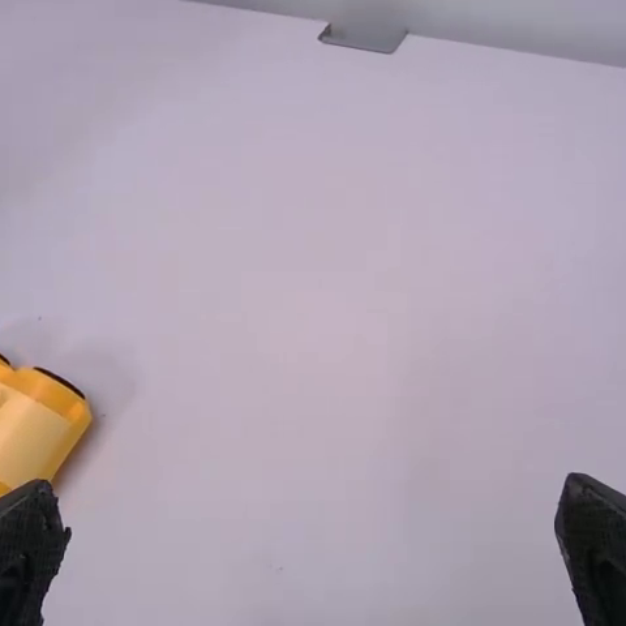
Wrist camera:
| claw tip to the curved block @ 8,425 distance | 0.154m |
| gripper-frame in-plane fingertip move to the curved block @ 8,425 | 0.116m to the left / 0.050m down |
